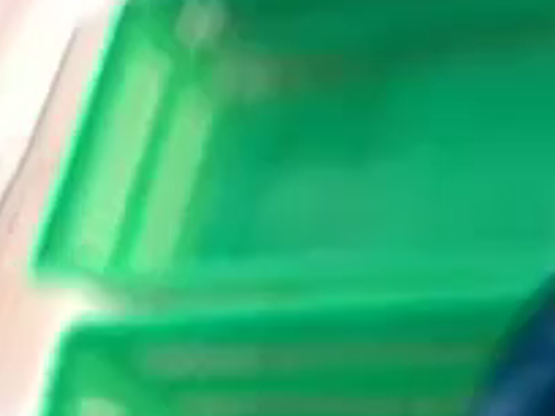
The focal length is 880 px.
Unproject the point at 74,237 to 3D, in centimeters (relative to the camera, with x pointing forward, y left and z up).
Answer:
(26.7, 6.2, -0.9)

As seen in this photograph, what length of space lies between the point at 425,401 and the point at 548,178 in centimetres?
7.3

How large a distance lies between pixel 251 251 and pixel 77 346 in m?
0.076

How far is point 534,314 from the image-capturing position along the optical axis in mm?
177

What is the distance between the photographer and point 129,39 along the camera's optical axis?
300mm

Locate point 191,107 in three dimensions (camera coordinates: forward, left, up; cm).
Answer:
(31.8, 3.1, 3.5)

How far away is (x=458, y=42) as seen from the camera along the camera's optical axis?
28.9 centimetres

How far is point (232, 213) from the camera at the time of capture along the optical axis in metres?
0.304

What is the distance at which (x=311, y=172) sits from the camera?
299mm

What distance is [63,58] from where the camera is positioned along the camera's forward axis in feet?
1.322

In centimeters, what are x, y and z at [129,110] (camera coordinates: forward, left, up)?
(29.4, 5.0, 3.2)

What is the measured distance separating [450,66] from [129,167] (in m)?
0.104

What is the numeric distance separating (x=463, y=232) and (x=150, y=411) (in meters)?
0.102

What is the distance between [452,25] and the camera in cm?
28.5

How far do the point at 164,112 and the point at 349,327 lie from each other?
0.125 m

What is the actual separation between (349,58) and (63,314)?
5.21 inches

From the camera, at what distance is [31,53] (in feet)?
1.369

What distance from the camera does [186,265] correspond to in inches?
11.77
